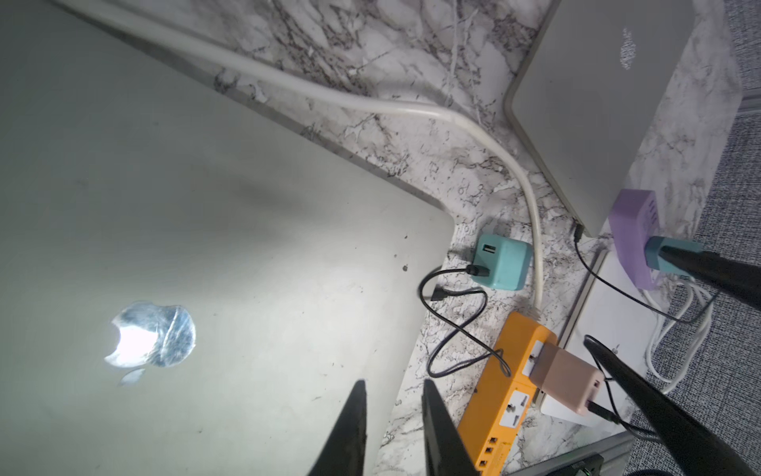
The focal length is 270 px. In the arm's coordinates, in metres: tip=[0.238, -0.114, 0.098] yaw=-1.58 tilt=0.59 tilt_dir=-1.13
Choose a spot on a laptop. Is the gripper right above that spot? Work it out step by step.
Laptop: at (587, 88)
Going straight down, the gripper lands at: (324, 309)
Error right in the picture ≈ 0.250 m
Error up in the picture ≈ 0.144 m
Picture right, in the arm's axes = (cos(yaw), sin(yaw)) = (cos(-1.58), sin(-1.58)) = (-0.009, -1.000)
Picture up, in the arm's axes = (-sin(yaw), cos(yaw)) = (1.000, -0.009)
Move = error right × picture right + error up × picture up = 0.250 × (-0.009, -1.000) + 0.144 × (1.000, -0.009) = (0.142, -0.251) m
New position = tip + move = (0.238, -0.114) + (0.142, -0.251) = (0.380, -0.365) m
Length of the move = √(0.142² + (-0.251)²) = 0.288 m
Lined up (within 0.02 m)? 0.288 ≥ 0.02, so no
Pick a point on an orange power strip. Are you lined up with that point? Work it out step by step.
Orange power strip: at (503, 395)
Going straight down, the gripper lands at: (324, 309)
Error right in the picture ≈ 0.155 m
Error up in the picture ≈ -0.112 m
Picture right, in the arm's axes = (cos(yaw), sin(yaw)) = (cos(-1.58), sin(-1.58)) = (-0.009, -1.000)
Picture up, in the arm's axes = (-sin(yaw), cos(yaw)) = (1.000, -0.009)
Move = error right × picture right + error up × picture up = 0.155 × (-0.009, -1.000) + (-0.112) × (1.000, -0.009) = (-0.113, -0.154) m
New position = tip + move = (0.238, -0.114) + (-0.113, -0.154) = (0.125, -0.268) m
Length of the move = √((-0.113)² + (-0.154)²) = 0.191 m
Lined up (within 0.02 m)? 0.191 ≥ 0.02, so no
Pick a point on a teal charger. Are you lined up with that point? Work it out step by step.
Teal charger: at (503, 255)
Going straight down, the gripper lands at: (324, 309)
Error right in the picture ≈ 0.136 m
Error up in the picture ≈ 0.015 m
Picture right, in the arm's axes = (cos(yaw), sin(yaw)) = (cos(-1.58), sin(-1.58)) = (-0.009, -1.000)
Picture up, in the arm's axes = (-sin(yaw), cos(yaw)) = (1.000, -0.009)
Move = error right × picture right + error up × picture up = 0.136 × (-0.009, -1.000) + 0.015 × (1.000, -0.009) = (0.014, -0.136) m
New position = tip + move = (0.238, -0.114) + (0.014, -0.136) = (0.252, -0.250) m
Length of the move = √(0.014² + (-0.136)²) = 0.137 m
Lined up (within 0.02 m)? 0.137 ≥ 0.02, so no
